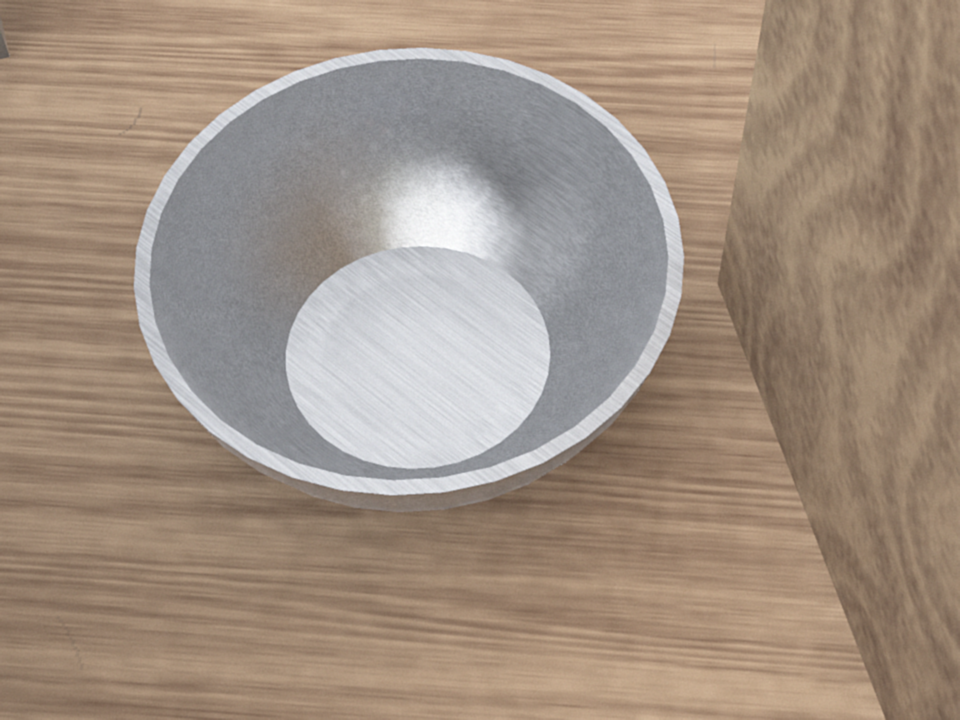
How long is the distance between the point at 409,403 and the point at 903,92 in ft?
0.466

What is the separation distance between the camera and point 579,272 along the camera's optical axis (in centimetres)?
36.9

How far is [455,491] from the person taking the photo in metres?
0.311

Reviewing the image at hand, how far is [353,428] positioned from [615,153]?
3.11 inches

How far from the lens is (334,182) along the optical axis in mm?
379

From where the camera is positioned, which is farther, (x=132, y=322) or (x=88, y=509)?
(x=132, y=322)

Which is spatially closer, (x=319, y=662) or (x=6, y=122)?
(x=319, y=662)

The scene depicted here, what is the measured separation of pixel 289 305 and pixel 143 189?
0.174 ft

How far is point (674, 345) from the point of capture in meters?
0.374

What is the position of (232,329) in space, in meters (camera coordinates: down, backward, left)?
(-0.006, -0.362, 0.052)

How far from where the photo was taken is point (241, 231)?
1.207 ft

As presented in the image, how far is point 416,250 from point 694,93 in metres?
0.082

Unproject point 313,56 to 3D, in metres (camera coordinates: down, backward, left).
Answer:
(-0.075, -0.422, 0.041)

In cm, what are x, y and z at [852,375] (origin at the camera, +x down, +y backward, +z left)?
(0.3, -30.4, -6.6)

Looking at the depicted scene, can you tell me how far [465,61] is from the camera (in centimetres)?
36.5

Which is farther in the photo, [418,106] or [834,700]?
[418,106]

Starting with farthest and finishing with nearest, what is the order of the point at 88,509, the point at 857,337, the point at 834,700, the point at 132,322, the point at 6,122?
the point at 6,122 → the point at 132,322 → the point at 88,509 → the point at 834,700 → the point at 857,337

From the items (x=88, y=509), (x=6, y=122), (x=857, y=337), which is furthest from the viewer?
(x=6, y=122)

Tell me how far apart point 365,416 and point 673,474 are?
0.066 m

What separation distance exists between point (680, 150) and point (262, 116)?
0.334 feet

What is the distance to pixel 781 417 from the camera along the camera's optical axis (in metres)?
0.355

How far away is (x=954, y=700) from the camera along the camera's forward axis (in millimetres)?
288

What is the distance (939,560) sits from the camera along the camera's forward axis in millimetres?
281
